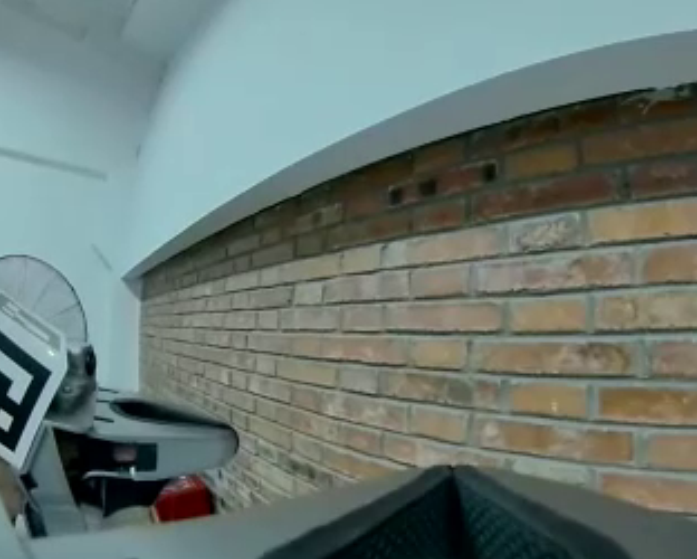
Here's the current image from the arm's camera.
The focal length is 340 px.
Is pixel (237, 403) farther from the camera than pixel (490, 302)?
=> yes
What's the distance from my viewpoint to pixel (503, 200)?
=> 45.3 centimeters
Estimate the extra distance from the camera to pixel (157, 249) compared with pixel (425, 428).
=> 85.4 centimeters
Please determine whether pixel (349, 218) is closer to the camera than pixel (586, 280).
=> no
